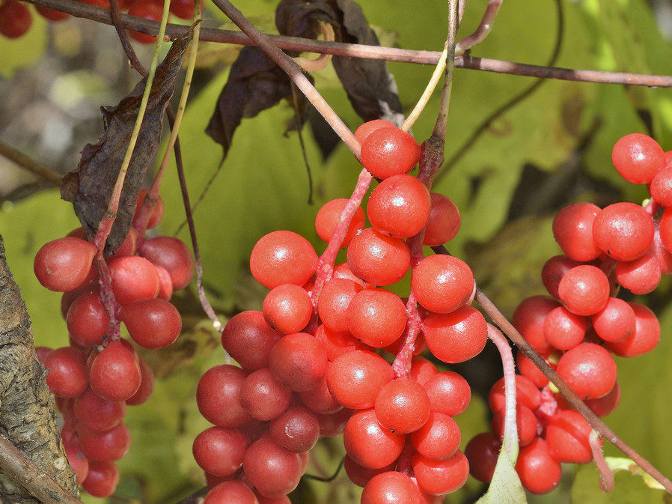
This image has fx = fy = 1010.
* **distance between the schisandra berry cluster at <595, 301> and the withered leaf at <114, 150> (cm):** 6.0
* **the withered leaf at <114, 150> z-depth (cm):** 11.5
